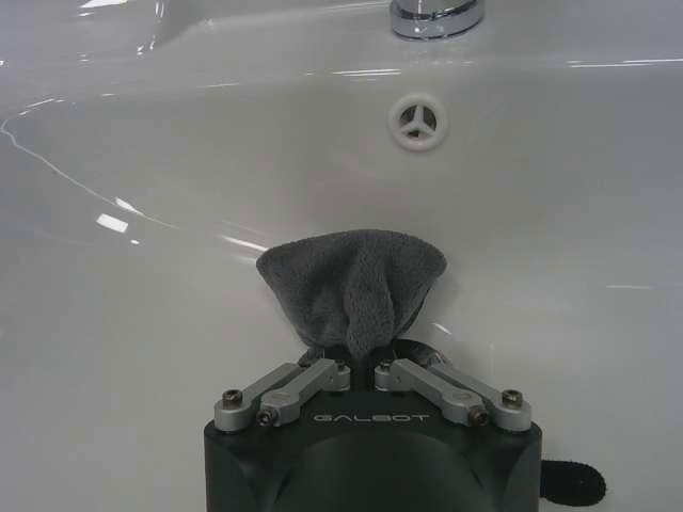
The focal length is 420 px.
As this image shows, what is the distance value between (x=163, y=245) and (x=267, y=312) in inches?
3.42

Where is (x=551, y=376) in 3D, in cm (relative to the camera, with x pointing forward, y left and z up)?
(19.6, -10.2, -5.6)

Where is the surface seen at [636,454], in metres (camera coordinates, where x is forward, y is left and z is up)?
(0.170, -0.124, -0.081)

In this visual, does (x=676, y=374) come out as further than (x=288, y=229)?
No

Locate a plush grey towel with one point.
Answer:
(352, 286)

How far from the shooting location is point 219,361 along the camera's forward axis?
24.0 cm

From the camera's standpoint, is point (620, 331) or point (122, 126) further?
point (122, 126)

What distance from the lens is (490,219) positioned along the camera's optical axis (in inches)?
8.37

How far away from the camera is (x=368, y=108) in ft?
0.67

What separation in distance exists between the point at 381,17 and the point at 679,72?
0.450 ft

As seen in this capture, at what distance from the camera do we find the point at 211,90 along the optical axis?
0.23m

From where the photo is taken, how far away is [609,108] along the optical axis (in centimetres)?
17.5

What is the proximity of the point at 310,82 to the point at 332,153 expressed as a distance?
37 millimetres

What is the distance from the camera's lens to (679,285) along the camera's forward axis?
191mm

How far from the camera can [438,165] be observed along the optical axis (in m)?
0.21

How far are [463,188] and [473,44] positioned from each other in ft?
0.22

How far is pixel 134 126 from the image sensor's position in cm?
25.2
